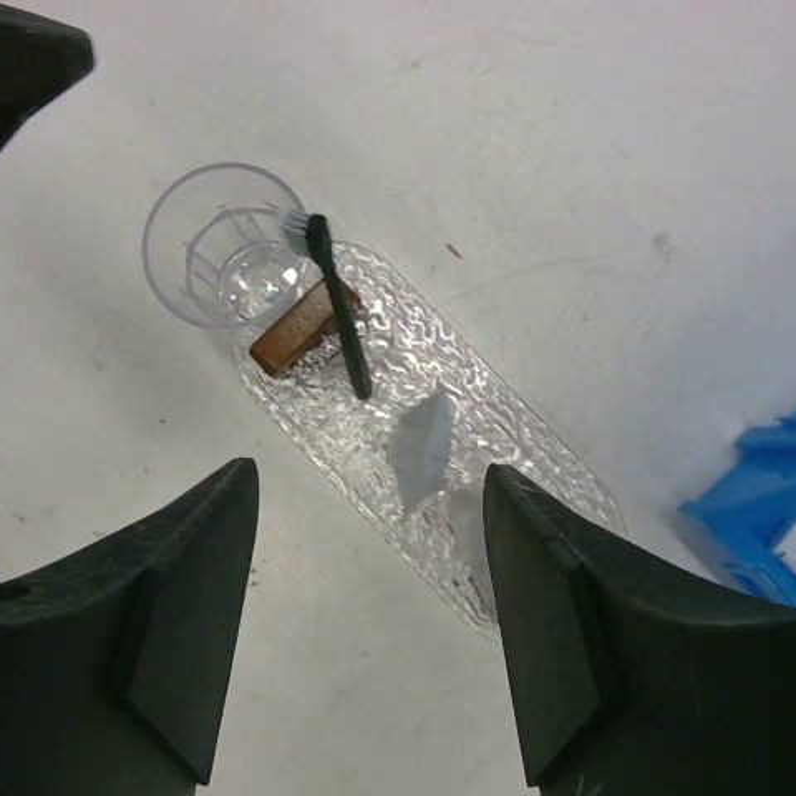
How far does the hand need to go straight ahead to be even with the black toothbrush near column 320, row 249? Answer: approximately 0.103 m
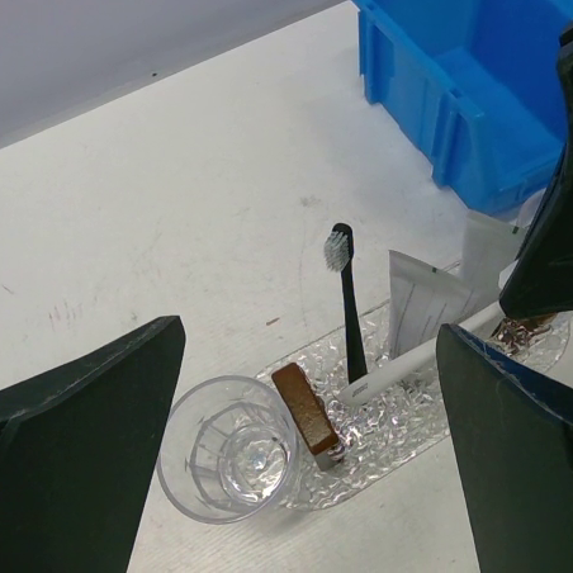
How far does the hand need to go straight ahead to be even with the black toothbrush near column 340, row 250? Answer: approximately 0.077 m
